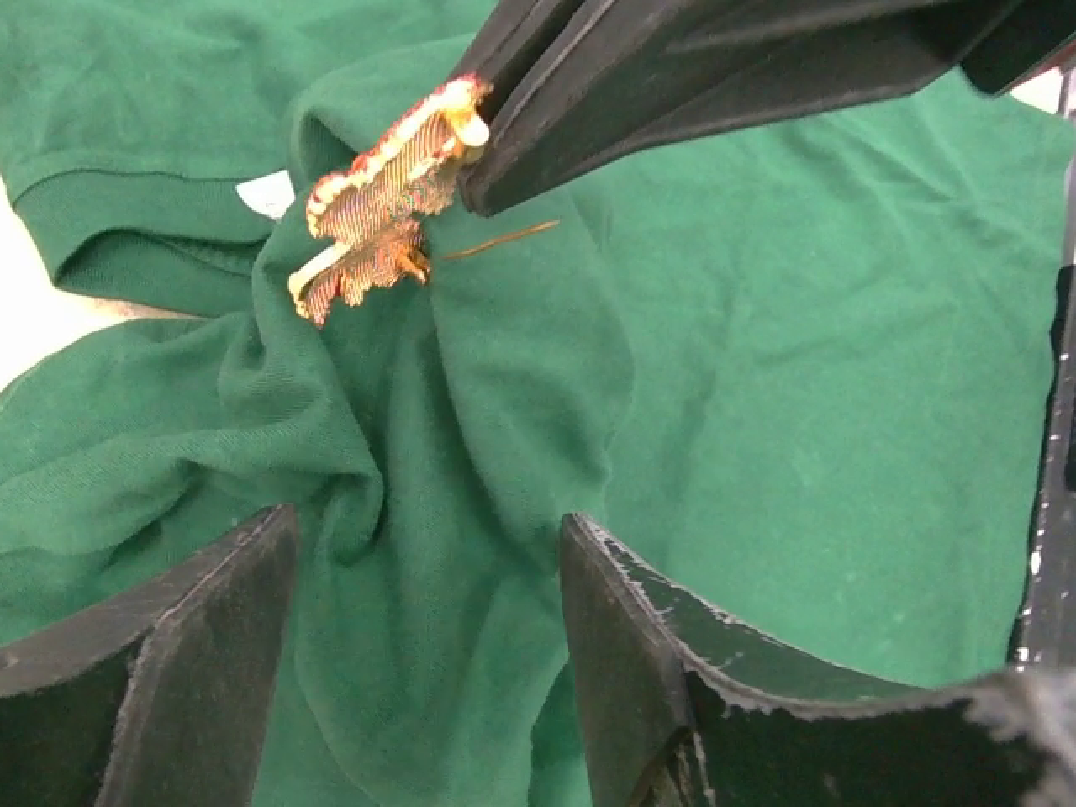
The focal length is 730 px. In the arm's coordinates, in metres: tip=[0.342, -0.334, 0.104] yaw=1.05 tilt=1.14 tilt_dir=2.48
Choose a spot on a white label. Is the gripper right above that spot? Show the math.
White label: at (264, 192)
Going straight down, the gripper lands at: (412, 533)
Offset right in the picture ≈ -0.038 m
Offset up in the picture ≈ 0.114 m
Picture right, in the arm's axes = (cos(yaw), sin(yaw)) = (cos(1.05), sin(1.05)) = (0.498, 0.867)
Picture up, in the arm's axes = (-sin(yaw), cos(yaw)) = (-0.867, 0.498)
Move = offset right × picture right + offset up × picture up = -0.038 × (0.498, 0.867) + 0.114 × (-0.867, 0.498) = (-0.118, 0.024) m
Goal = tip + move = (0.342, -0.334) + (-0.118, 0.024) = (0.224, -0.310) m
Distance to move = √((-0.118)² + 0.024²) = 0.120 m
Lined up (within 0.02 m)? 0.120 ≥ 0.02, so no
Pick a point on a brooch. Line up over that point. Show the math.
Brooch: at (390, 217)
Going straight down, the gripper lands at: (412, 533)
Offset right in the picture ≈ -0.018 m
Offset up in the picture ≈ 0.040 m
Picture right, in the arm's axes = (cos(yaw), sin(yaw)) = (cos(1.05), sin(1.05)) = (0.498, 0.867)
Picture up, in the arm's axes = (-sin(yaw), cos(yaw)) = (-0.867, 0.498)
Move = offset right × picture right + offset up × picture up = -0.018 × (0.498, 0.867) + 0.040 × (-0.867, 0.498) = (-0.044, 0.004) m
Goal = tip + move = (0.342, -0.334) + (-0.044, 0.004) = (0.298, -0.330) m
Distance to move = √((-0.044)² + 0.004²) = 0.044 m
Lined up before moving (within 0.02 m)? 0.044 ≥ 0.02, so no
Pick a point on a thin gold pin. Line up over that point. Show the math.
Thin gold pin: at (500, 241)
Going straight down, the gripper lands at: (412, 533)
Offset right in the picture ≈ 0.010 m
Offset up in the picture ≈ 0.057 m
Picture right, in the arm's axes = (cos(yaw), sin(yaw)) = (cos(1.05), sin(1.05)) = (0.498, 0.867)
Picture up, in the arm's axes = (-sin(yaw), cos(yaw)) = (-0.867, 0.498)
Move = offset right × picture right + offset up × picture up = 0.010 × (0.498, 0.867) + 0.057 × (-0.867, 0.498) = (-0.044, 0.037) m
Goal = tip + move = (0.342, -0.334) + (-0.044, 0.037) = (0.298, -0.297) m
Distance to move = √((-0.044)² + 0.037²) = 0.057 m
Lined up before moving (within 0.02 m)? 0.057 ≥ 0.02, so no
